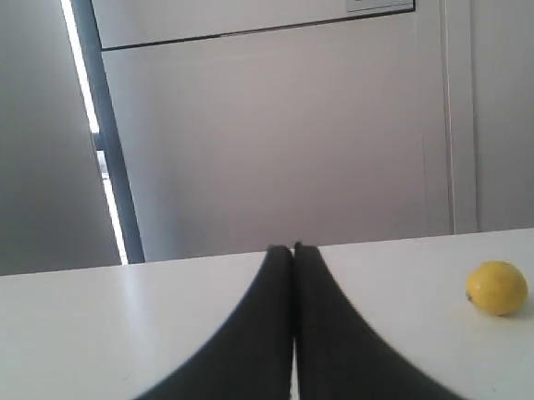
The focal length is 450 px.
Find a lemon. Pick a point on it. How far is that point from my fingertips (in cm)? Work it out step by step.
Where the fingertips would meet: pixel (293, 278), depth ≈ 12.0 cm
Lemon: pixel (496, 288), depth ≈ 48.8 cm
Forward = object depth - fingertip depth = 48.8 - 12.0 = 36.8 cm
Right of the fingertips ≈ 22.0 cm
Down from the fingertips ≈ 10.7 cm
Total distance = √(forward² + right² + down²) = √(36.8² + 22.0² + 10.7²) = 44.2 cm
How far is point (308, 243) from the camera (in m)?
1.060
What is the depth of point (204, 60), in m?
0.975
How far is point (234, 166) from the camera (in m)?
1.026
